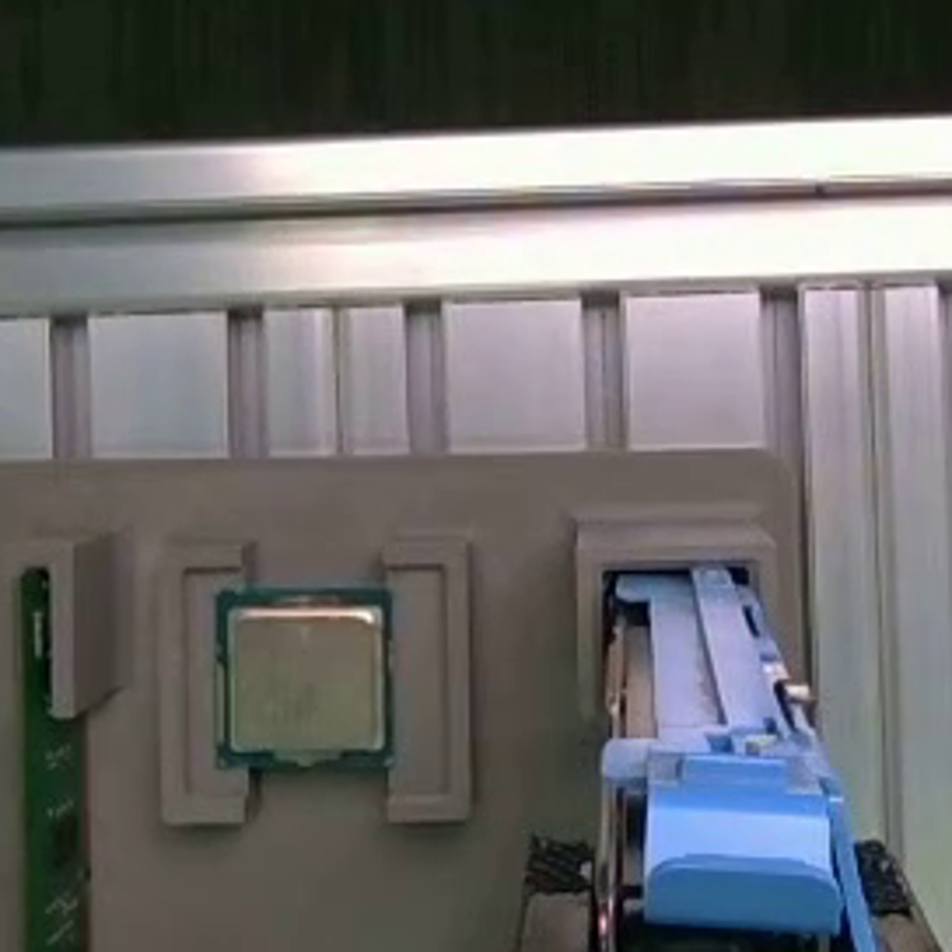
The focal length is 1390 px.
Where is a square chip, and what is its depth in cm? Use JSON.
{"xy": [302, 659], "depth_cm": 28.7}
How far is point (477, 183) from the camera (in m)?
0.31
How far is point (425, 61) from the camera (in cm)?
110.9
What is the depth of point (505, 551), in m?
0.30
